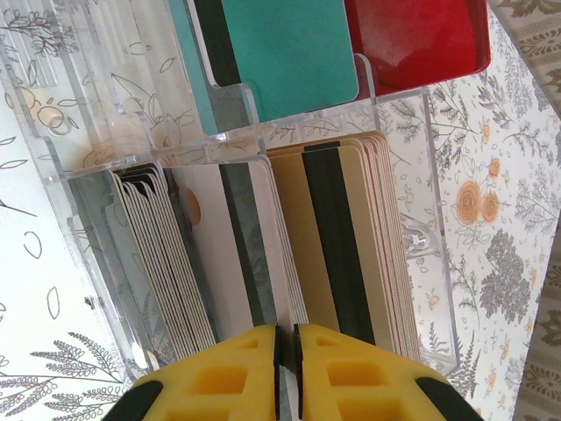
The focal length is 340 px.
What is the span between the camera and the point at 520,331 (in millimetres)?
391

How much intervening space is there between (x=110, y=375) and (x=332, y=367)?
0.408 ft

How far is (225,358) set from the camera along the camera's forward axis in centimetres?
7.2

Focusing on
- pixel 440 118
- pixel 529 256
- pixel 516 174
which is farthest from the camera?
pixel 529 256

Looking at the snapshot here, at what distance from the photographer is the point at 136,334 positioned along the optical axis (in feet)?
0.493

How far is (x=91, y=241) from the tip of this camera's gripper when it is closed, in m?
0.098

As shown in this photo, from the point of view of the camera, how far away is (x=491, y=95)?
0.320 m

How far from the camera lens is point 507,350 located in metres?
0.377

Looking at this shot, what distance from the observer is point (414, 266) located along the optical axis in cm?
26.8

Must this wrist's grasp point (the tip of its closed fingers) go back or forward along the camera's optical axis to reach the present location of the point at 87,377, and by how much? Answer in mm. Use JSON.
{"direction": "forward", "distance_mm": 51}

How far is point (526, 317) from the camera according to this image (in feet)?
1.308

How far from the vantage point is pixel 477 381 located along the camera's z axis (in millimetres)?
342

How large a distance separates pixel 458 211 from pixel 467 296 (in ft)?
0.274

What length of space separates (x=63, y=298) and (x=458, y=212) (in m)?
0.295

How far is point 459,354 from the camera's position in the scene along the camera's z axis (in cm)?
31.8

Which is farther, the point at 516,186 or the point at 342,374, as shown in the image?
the point at 516,186

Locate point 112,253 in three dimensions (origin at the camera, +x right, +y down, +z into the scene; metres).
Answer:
(-0.070, 0.018, 0.141)

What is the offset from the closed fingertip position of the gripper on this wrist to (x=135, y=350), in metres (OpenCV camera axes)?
(-0.068, 0.028, 0.061)

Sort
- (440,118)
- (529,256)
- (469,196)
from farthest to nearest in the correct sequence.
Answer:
1. (529,256)
2. (469,196)
3. (440,118)

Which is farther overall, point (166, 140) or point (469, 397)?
point (469, 397)

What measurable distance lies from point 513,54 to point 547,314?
0.352 metres

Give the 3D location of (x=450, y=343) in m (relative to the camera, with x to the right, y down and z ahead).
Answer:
(0.152, 0.121, 0.308)

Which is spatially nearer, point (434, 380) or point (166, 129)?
point (434, 380)

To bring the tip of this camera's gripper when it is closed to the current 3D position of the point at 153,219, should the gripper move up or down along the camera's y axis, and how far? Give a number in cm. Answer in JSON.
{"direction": "up", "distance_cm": 3.3}

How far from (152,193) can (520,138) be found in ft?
1.298

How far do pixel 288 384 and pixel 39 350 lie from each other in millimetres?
108

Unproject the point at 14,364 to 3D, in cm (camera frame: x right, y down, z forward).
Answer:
(-10.3, 5.9, 13.0)
